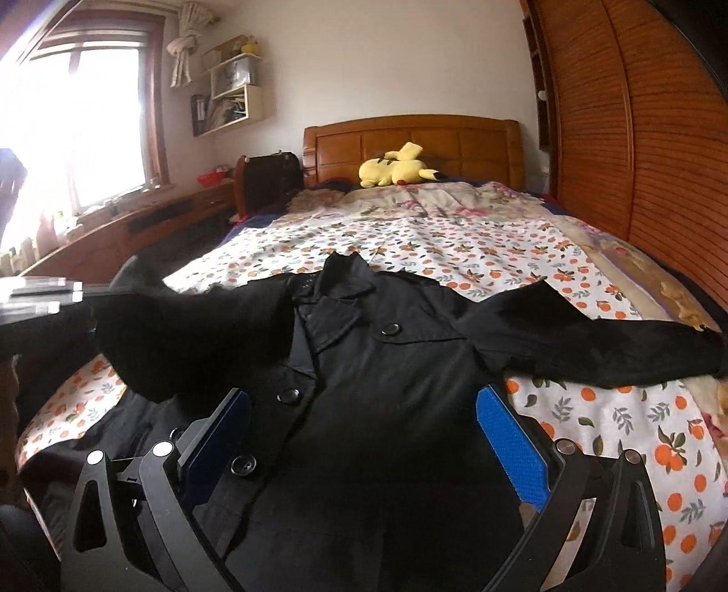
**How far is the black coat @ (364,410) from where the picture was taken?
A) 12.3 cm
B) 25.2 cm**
B) 25.2 cm

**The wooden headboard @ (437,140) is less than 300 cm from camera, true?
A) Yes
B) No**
A) Yes

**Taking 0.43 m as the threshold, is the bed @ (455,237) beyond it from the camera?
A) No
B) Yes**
B) Yes

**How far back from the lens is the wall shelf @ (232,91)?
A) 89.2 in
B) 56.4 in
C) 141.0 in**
B) 56.4 in

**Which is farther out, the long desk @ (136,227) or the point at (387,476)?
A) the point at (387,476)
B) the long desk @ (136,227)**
B) the long desk @ (136,227)

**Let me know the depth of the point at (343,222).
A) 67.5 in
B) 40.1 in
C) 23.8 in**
B) 40.1 in

